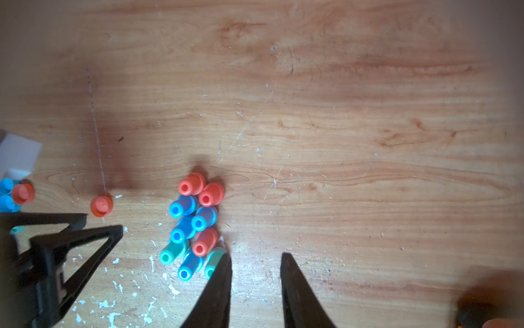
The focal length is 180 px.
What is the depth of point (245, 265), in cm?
23.9
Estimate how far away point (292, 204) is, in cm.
23.2
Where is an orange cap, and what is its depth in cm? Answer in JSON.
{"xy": [101, 205], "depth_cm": 24.5}
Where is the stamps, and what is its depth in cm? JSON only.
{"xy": [196, 224], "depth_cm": 20.6}
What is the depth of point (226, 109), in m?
0.236
